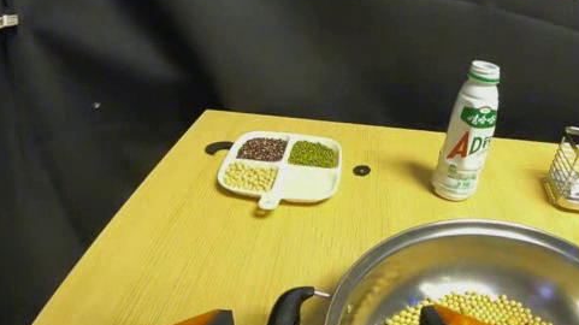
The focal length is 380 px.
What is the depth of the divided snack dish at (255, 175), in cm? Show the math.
True span: about 16.4 cm
Edges: (220, 165), (340, 176)
Span in pixels = sqrt((340 - 220)^2 + (176 - 165)^2) = 121 px
Depth = focal length * true span / span in pixels = 380 * 16.4 / 121 = 51.5 cm
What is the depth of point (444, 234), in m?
0.324
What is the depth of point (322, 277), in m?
0.365
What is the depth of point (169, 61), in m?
0.687
